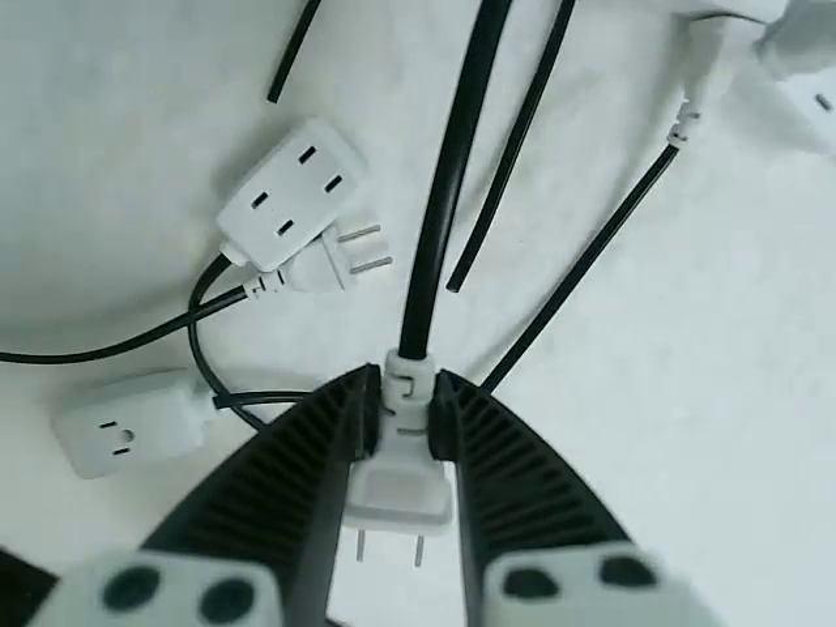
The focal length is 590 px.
* **the single white outlet socket seen at [119, 438] breadth:** 3cm.
* **the white double outlet socket seen at [289, 196] distance from the white two-prong plug seen at [392, 490]:** 10cm.
* **closest between the white double outlet socket seen at [289, 196] and the white two-prong plug:** The white two-prong plug.
